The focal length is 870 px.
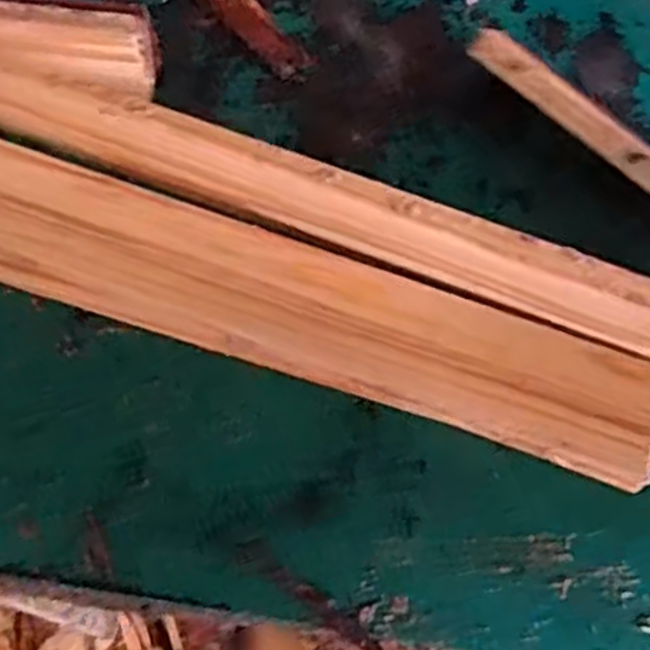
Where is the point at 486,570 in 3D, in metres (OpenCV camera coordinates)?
(0.090, 0.136, 0.498)

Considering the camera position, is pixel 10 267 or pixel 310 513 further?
pixel 10 267

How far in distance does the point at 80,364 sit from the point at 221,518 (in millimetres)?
130

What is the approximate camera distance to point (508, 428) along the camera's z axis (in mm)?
516

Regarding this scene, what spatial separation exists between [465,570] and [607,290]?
0.18 metres

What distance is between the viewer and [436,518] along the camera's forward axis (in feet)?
1.66

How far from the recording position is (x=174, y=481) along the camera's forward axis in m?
0.51

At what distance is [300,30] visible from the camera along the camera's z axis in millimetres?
656

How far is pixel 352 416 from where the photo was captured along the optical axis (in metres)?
0.52

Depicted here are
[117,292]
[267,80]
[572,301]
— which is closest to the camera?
[572,301]

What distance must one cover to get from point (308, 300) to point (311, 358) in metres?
0.04

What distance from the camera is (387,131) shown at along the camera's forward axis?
2.036 ft

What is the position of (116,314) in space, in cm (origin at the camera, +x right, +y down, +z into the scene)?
(-13.2, -0.7, 55.1)

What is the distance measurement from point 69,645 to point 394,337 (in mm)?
779

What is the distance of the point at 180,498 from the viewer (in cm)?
50.9

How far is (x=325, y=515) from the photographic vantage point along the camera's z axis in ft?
1.66

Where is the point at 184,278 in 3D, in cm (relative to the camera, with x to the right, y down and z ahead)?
(-9.0, -3.0, 55.4)

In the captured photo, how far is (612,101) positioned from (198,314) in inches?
13.45

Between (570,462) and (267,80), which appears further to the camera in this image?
(267,80)

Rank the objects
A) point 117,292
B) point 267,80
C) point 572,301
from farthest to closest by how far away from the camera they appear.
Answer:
point 267,80
point 117,292
point 572,301

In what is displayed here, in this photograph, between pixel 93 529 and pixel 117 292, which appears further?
pixel 117 292

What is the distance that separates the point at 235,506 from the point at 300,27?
1.202ft

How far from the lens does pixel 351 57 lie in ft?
2.13
